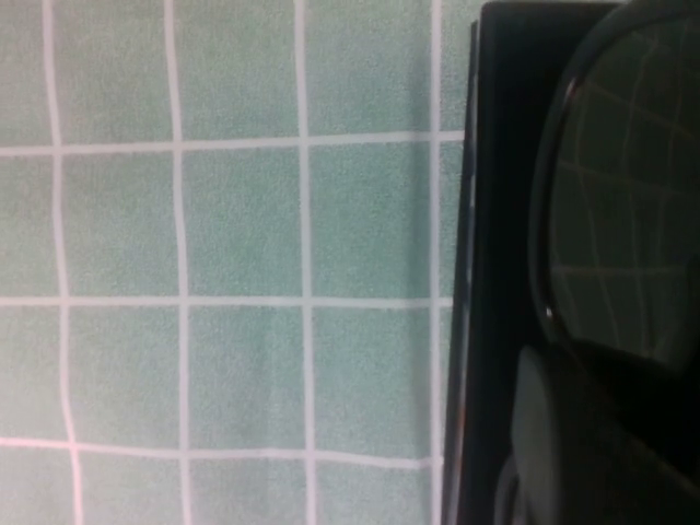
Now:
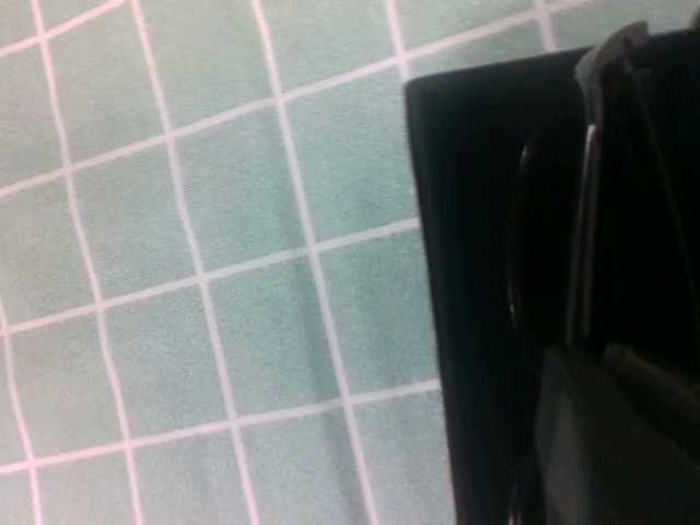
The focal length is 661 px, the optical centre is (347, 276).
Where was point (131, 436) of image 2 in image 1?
[190, 293]
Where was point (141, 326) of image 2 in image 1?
[224, 179]
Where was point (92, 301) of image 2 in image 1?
[170, 139]
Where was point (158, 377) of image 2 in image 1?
[231, 238]
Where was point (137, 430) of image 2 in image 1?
[197, 288]
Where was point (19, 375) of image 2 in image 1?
[66, 202]
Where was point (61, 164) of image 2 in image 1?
out of view
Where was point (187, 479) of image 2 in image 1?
[244, 348]
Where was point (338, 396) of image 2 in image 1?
[427, 296]
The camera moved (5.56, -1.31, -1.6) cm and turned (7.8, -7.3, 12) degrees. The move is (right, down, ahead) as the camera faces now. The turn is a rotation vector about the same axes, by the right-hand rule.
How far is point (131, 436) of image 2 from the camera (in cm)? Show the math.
Match in image 1: (190, 293)
Lens distortion: small
With the camera's turn undone = (190, 293) rotated by (-7.8, 7.3, -12) degrees = (291, 406)
Disparity in x = 291 - 131 = 160 px
Pixels from centre = 291 - 347 = -56 px
Depth = (focal length × move right - pixels from centre × move ahead) / disparity = (661 × 5.56 - (-56) × (-1.6)) / 160 = (3675.16 - 89.6) / 160 = 3585.56 / 160 = 22.4 cm
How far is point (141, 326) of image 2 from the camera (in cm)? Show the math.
Match in image 1: (224, 179)
Lens distortion: small
With the camera's turn undone = (224, 179) rotated by (-7.8, 7.3, -12) degrees = (302, 288)
Disparity in x = 302 - 141 = 161 px
Pixels from centre = 302 - 347 = -45 px
Depth = (focal length × move right - pixels from centre × move ahead) / disparity = (661 × 5.56 - (-45) × (-1.6)) / 161 = (3675.16 - 72) / 161 = 3603.16 / 161 = 22.4 cm
